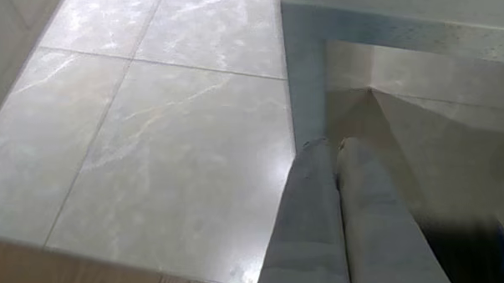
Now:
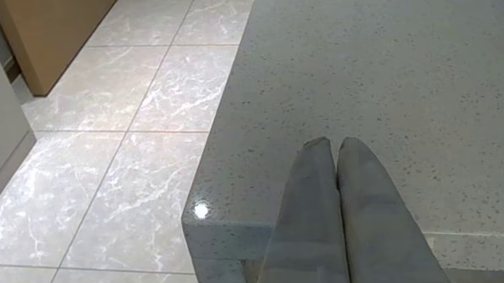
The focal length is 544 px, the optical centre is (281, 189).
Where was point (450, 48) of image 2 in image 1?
out of view
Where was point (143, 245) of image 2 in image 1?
[208, 45]
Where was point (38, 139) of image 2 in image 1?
out of view
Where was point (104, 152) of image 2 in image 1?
out of view
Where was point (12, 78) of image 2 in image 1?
out of view
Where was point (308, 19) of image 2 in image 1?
out of view
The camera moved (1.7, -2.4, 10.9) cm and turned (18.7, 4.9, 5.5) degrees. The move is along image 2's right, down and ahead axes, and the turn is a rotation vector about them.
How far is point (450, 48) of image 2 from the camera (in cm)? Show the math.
In image 1: out of view, so can't triangulate
Depth ≈ 54.5 cm
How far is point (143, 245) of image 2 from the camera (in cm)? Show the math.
In image 1: (208, 45)
Lens distortion: small
Corrected for the turn = (208, 45) rotated by (-18.7, -4.9, -5.5) degrees = (158, 235)
Disparity in x = 158 − 143 = 15 px
Pixels from centre = 158 − 281 = -123 px
Depth = (focal length × move right − pixels from centre × move ahead) / disparity = (544 × 1.7 − (-123) × 10.9) / 15 = (924.8 − (-1340.7)) / 15 = 2265.5 / 15 = 151.0 cm
